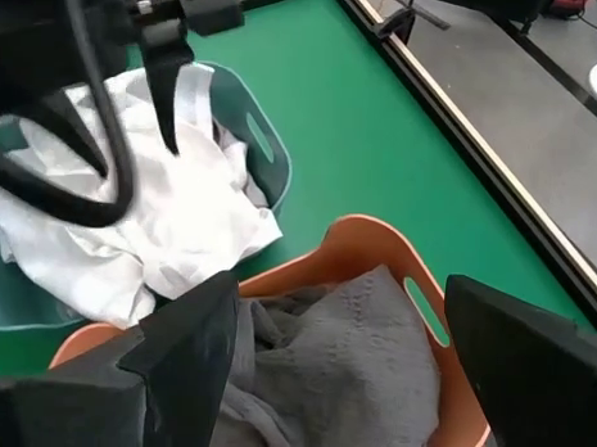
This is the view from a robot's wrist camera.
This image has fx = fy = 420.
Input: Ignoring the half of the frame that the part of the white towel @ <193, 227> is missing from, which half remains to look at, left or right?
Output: left
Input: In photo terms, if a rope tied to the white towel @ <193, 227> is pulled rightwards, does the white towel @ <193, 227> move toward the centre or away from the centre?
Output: toward the centre
